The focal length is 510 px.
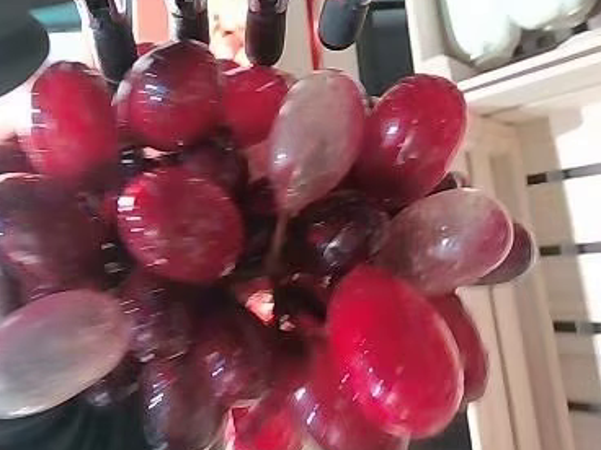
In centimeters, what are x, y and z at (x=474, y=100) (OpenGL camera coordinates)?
(15.2, 11.1, -48.1)

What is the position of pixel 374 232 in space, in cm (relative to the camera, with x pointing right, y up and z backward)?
(1.5, -0.2, -11.3)

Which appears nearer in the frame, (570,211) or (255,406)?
(255,406)

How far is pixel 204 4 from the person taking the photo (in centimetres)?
14.7

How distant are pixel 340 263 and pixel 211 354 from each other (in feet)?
0.12

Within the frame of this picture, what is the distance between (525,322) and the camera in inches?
22.01

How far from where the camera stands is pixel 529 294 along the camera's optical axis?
562mm

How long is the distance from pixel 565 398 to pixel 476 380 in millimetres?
503

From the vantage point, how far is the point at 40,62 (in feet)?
0.19

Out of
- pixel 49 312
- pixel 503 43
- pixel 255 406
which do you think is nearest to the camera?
pixel 49 312

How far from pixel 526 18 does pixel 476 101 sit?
3.29 inches

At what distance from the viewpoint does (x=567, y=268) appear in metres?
0.55

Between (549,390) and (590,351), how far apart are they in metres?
0.05

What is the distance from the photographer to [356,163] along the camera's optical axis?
11.2cm

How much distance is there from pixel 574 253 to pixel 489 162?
0.12m

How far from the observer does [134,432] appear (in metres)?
0.14

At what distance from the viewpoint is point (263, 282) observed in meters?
0.12

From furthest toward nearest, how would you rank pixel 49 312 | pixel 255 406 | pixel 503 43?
1. pixel 503 43
2. pixel 255 406
3. pixel 49 312

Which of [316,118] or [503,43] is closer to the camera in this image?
[316,118]

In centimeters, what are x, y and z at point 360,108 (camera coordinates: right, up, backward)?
(1.2, 2.5, -11.1)

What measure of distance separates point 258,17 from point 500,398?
45.0 cm

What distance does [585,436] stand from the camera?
0.54 meters

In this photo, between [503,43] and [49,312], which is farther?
[503,43]
